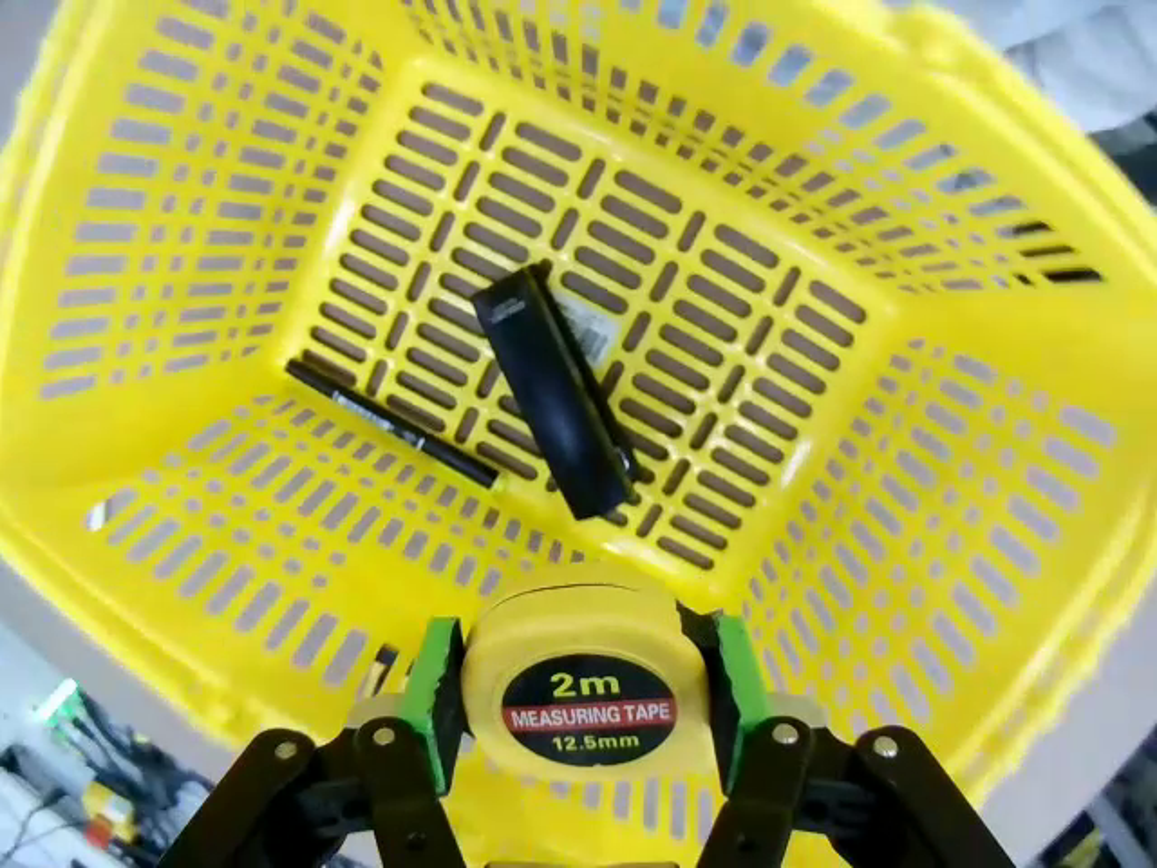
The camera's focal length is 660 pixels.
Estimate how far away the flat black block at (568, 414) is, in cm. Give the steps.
Real size ≈ 11.1 cm
Edge pixels: (506, 277), (613, 513)
Apparent size = √((613 - 506)² + (513 - 277)²) = 259 px
Distance from the camera = focal length · real size / apparent size = 660 · 11.1 / 259 = 28.3 cm
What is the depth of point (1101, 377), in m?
0.163
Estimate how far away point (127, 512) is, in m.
0.203
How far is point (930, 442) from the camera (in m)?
0.243
